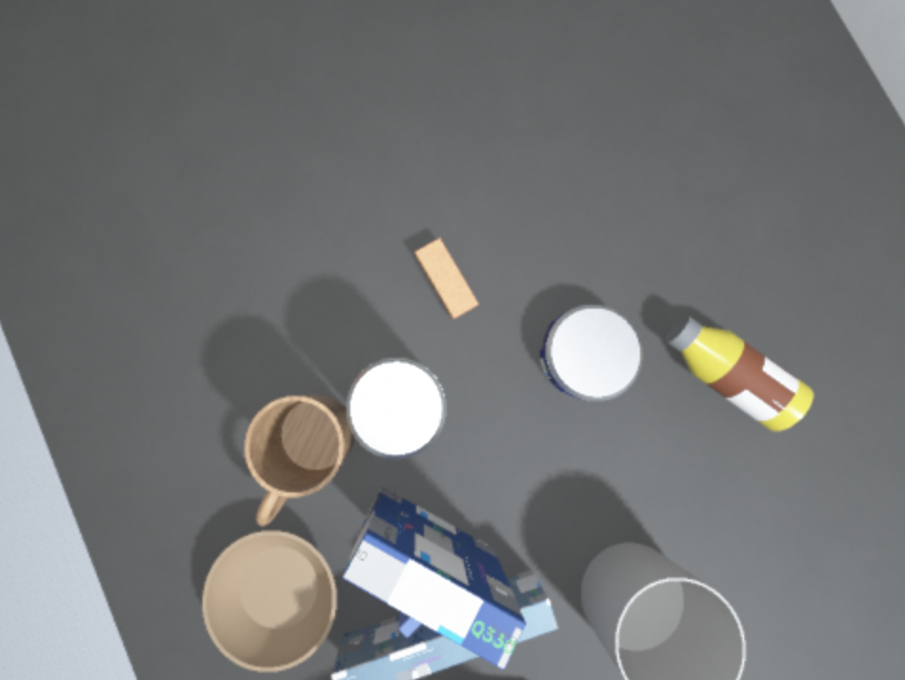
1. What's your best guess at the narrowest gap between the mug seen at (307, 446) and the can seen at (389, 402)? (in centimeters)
0.8
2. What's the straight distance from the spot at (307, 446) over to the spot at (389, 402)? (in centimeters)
13.6
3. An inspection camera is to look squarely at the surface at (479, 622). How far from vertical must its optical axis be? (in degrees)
0
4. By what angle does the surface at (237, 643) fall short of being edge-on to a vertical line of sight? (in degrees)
29
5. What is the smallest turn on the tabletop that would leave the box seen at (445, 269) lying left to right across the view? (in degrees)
60
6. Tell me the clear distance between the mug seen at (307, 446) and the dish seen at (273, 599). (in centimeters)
1.5
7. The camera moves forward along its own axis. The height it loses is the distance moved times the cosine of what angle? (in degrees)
5
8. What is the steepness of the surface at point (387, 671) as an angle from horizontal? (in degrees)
0
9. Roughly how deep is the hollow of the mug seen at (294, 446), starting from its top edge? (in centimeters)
9.0
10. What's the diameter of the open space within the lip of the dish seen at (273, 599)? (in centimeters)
10.5
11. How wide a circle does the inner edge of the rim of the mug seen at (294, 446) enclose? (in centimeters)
6.8
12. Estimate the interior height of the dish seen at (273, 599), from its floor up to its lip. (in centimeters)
2.9
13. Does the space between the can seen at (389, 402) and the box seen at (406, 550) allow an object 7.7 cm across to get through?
no
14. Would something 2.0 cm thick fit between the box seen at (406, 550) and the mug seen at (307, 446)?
yes
